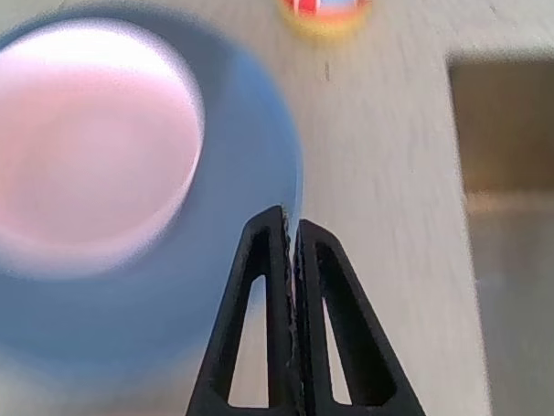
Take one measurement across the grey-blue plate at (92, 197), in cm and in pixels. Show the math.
Physical size ≈ 20.4 cm
Edge pixels: (6, 353), (191, 19)
Size in the image = √((191 − 6)² + (353 − 19)²) = 382 px
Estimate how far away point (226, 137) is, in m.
0.320
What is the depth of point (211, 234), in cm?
30.5
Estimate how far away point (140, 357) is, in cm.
27.9
